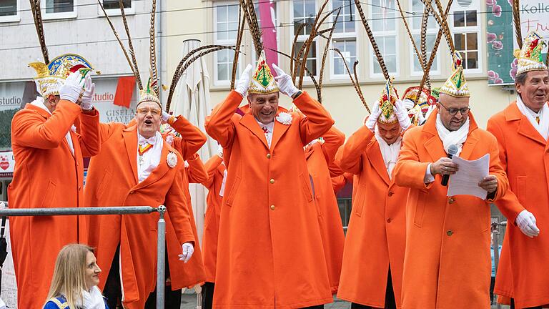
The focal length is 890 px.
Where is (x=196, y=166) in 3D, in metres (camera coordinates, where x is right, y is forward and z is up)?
(-0.79, 9.00, -0.12)

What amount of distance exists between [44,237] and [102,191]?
3.40 ft

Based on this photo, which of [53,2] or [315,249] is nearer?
[315,249]

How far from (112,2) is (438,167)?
16.0 m

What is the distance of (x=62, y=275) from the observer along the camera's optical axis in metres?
5.04

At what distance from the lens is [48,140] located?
19.9 feet

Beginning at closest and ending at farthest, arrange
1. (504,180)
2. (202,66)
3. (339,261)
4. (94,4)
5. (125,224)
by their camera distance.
(504,180) < (125,224) < (339,261) < (202,66) < (94,4)

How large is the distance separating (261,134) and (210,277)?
261 cm

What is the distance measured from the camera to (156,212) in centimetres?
720

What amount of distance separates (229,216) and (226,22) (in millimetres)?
13608

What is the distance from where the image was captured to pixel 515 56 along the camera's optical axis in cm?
675

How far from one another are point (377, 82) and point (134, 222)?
12.4m

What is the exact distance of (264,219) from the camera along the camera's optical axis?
6.61 metres

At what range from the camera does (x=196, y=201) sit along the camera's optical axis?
1101 centimetres

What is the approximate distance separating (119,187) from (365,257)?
6.73 feet

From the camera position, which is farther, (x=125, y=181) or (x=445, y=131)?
(x=125, y=181)

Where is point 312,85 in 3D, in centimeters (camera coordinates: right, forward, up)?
(80, 1898, 148)

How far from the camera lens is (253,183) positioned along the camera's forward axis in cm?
661

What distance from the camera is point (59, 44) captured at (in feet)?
67.7

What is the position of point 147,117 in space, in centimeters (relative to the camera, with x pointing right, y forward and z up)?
(-105, 737, 31)

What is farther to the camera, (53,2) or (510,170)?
(53,2)

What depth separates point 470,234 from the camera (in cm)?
584

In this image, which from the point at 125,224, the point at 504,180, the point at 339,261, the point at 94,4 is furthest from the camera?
the point at 94,4
